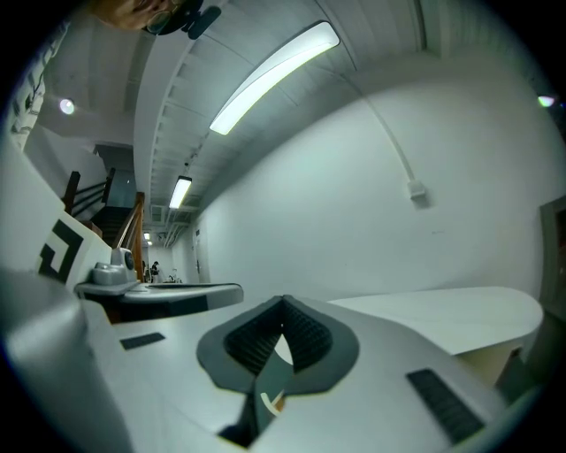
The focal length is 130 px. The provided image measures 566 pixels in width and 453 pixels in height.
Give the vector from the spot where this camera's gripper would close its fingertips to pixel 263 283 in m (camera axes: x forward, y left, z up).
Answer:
(1.195, 0.206, -0.532)

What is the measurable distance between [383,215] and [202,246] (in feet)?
9.94

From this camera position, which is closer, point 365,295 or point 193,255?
point 365,295

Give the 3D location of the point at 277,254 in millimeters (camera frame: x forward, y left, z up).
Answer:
(1205, 68, -254)

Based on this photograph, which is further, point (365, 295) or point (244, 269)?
point (244, 269)

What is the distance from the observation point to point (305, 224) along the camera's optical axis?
1033mm

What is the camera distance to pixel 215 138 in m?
1.38

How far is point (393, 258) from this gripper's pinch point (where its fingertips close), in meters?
0.85

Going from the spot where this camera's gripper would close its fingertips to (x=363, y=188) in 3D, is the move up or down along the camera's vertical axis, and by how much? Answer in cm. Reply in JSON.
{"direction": "up", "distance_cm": 30.3}

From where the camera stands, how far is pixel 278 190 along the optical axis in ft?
4.04

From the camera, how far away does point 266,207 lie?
1.32m

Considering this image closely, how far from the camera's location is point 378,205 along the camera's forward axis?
0.71m

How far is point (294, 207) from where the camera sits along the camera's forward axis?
3.641ft

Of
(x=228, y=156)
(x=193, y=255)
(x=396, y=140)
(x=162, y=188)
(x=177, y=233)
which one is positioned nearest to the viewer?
(x=396, y=140)

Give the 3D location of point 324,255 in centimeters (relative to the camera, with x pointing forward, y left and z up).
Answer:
(92.3, -28.3, -20.5)

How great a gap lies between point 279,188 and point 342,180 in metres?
0.59

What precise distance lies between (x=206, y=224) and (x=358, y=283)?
8.649ft

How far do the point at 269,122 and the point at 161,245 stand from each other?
22.931 ft

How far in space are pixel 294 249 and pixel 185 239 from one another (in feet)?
13.82

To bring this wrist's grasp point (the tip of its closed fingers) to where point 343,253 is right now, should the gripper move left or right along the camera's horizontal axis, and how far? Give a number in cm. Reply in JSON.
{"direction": "right", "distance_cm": 40.0}

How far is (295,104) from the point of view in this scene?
1.13 metres

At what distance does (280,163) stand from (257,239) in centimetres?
80.9

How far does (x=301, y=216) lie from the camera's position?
3.482 feet

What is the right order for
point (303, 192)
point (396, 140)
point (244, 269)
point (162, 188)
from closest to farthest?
1. point (396, 140)
2. point (303, 192)
3. point (244, 269)
4. point (162, 188)

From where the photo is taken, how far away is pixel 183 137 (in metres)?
1.21

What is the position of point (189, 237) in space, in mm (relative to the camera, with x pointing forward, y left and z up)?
(3292, 2676, -305)

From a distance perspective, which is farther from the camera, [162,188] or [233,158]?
[162,188]
